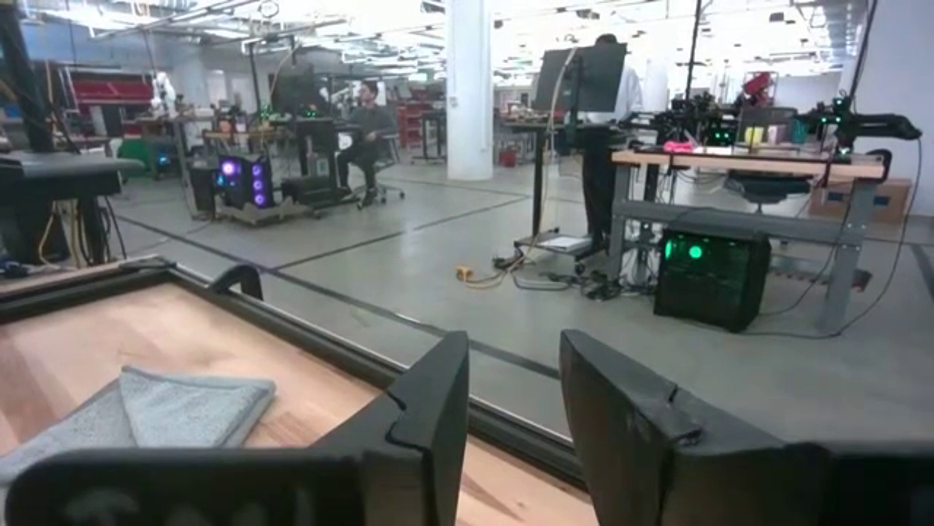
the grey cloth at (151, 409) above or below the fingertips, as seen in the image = below
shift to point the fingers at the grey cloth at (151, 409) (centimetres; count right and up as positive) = [-27.0, -18.9]
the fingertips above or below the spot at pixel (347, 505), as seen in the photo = above
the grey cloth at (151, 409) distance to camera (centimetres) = 38.3
